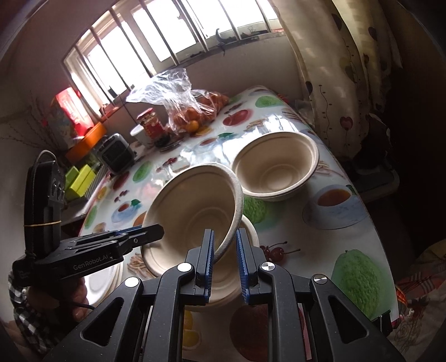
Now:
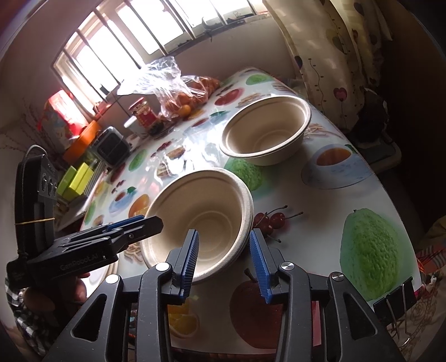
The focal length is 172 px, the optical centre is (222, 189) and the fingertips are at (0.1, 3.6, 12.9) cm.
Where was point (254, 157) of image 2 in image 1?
[263, 198]
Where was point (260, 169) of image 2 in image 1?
[264, 203]
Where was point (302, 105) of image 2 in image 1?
[311, 145]
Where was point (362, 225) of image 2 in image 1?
[351, 265]
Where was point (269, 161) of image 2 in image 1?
[275, 199]
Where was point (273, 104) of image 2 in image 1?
[284, 138]
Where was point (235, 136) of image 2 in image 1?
[244, 168]
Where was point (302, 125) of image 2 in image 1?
[310, 169]
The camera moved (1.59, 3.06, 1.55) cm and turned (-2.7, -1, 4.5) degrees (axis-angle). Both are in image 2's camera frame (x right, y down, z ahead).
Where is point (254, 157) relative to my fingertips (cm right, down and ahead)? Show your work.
Same point in image 1: (263, 198)
Lens distortion: small
With the camera's turn undone = (263, 198) rotated by (2.7, 1, -4.5) degrees = (266, 187)
Shift in y = 187 − 157 = 30 px
Pixels from centre = 187 − 189 = -2 px
Depth = (focal length × move down − pixels from centre × move ahead) ÷ shift = (172 × 3.06 − (-2) × 1.55) ÷ 30 = (526.32 − (-3.1)) ÷ 30 = 529.42 ÷ 30 = 17.6 cm
Right of the camera = (x − centre x) × depth ÷ focal length = (254 − 222) × 17.6 ÷ 172 = 3.3 cm
Down from the camera = (y − centre y) × depth ÷ focal length = (157 − 189) × 17.6 ÷ 172 = -3.3 cm
Offset = (right, down, depth) − fingertips = (3.3, -3.3, 17.6) − (0.1, 3.6, 12.9) = (3.2, -6.9, 4.7) cm
Between the fingers? no
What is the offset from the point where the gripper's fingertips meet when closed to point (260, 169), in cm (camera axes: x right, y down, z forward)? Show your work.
Same point in image 1: (264, 203)
Lens distortion: small
With the camera's turn undone = (264, 203) rotated by (2.7, 1, -4.5) degrees = (268, 191)
Shift in y = 191 − 169 = 22 px
Pixels from centre = 191 − 189 = 2 px
Depth = (focal length × move down − pixels from centre × move ahead) ÷ shift = (172 × 3.06 − 2 × 1.55) ÷ 22 = (526.32 − 3.1) ÷ 22 = 523.22 ÷ 22 = 23.8 cm
Right of the camera = (x − centre x) × depth ÷ focal length = (260 − 222) × 23.8 ÷ 172 = 5.3 cm
Down from the camera = (y − centre y) × depth ÷ focal length = (169 − 189) × 23.8 ÷ 172 = -2.8 cm
Offset = (right, down, depth) − fingertips = (5.3, -2.8, 23.8) − (0.1, 3.6, 12.9) = (5.2, -6.4, 10.9) cm
Between the fingers? no
